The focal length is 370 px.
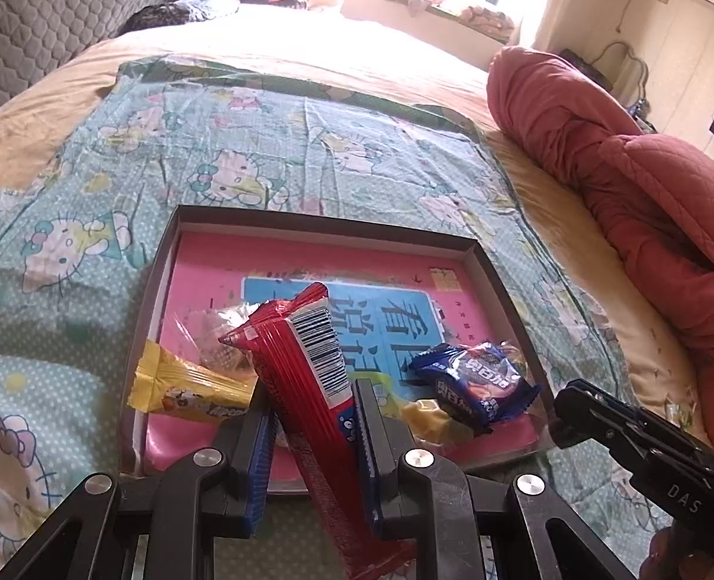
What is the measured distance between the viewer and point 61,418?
0.16 meters

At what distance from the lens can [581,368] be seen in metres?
0.36

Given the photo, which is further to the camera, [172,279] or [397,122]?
[397,122]

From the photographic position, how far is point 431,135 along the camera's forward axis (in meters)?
0.61

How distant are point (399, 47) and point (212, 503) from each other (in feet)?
4.60

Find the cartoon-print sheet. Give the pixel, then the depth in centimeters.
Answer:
(28, 303), 19.1 centimeters

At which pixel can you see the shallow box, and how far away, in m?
(325, 222), 0.326 m

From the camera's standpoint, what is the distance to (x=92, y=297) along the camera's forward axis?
21.8 centimetres

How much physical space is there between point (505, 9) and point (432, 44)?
3.087 feet

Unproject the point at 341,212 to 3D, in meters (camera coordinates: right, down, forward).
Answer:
(-0.016, -0.083, 0.385)

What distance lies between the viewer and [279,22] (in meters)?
1.01

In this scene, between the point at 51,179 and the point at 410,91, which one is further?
the point at 410,91

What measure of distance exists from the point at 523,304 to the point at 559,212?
0.33 m

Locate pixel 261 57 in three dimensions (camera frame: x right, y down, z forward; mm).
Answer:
(-195, -513, 664)

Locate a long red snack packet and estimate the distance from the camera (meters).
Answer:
(319,422), 0.100 meters

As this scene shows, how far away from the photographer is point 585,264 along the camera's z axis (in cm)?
51.2

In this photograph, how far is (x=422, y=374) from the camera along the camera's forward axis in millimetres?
244

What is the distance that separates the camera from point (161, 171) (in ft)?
1.12

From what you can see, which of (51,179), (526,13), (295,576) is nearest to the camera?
(295,576)

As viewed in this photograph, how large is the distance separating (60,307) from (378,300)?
0.847ft
